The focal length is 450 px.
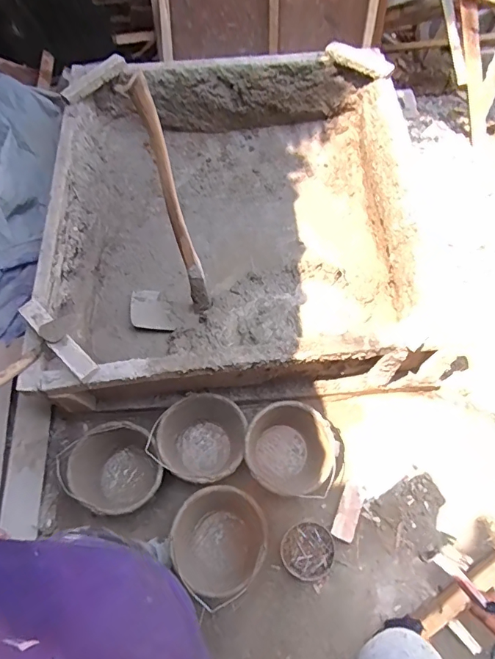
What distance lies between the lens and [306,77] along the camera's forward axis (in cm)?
151.3

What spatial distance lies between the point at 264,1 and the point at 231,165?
0.72 metres

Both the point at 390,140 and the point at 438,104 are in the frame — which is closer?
the point at 390,140

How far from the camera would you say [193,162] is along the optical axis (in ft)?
5.47

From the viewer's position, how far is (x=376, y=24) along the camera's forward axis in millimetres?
1757

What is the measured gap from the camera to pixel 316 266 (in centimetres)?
145.5

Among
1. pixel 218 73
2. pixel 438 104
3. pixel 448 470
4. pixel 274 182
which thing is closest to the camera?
pixel 448 470

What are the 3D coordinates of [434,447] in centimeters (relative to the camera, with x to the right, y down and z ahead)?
(54.3, 34.3, 130.0)

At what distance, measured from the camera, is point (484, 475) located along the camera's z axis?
1.25 m

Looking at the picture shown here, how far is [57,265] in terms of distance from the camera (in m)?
1.22

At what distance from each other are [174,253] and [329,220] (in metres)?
0.55

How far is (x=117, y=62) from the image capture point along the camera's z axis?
1.43m

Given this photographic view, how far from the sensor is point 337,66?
148.8 centimetres

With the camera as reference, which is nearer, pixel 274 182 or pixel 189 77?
pixel 189 77

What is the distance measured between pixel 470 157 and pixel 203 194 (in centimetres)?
105.1

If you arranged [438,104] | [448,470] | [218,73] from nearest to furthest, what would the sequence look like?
[448,470]
[218,73]
[438,104]

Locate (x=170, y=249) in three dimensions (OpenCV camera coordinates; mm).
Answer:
(-266, -279, 1551)

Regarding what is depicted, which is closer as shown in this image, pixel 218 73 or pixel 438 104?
pixel 218 73

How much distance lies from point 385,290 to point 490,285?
33.0cm

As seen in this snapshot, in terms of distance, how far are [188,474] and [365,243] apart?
3.066ft

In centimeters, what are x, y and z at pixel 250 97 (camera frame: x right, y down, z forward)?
(1.1, -80.6, 155.5)

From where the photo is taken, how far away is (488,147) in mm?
1758

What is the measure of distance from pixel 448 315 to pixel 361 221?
0.44 metres
